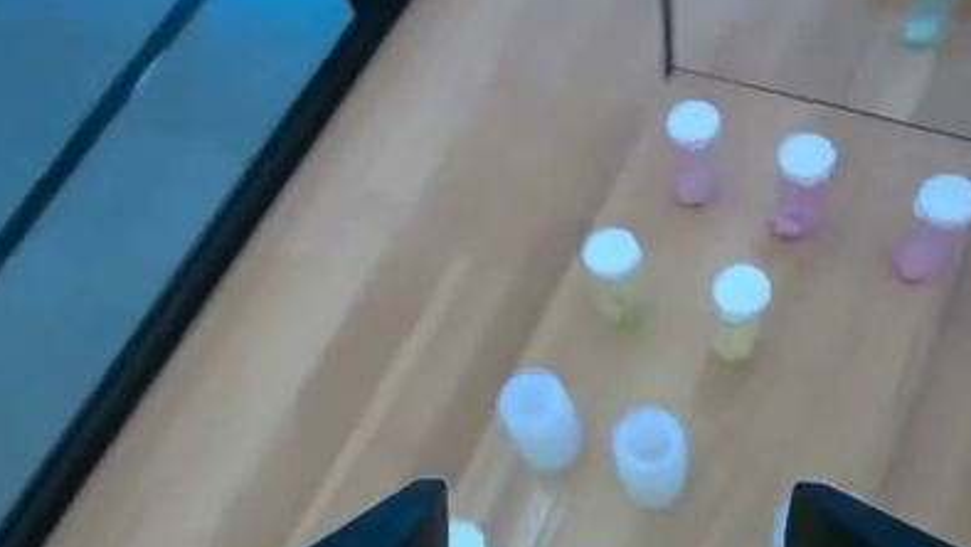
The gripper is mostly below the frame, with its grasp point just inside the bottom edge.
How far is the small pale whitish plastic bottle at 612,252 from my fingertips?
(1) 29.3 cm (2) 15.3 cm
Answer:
1
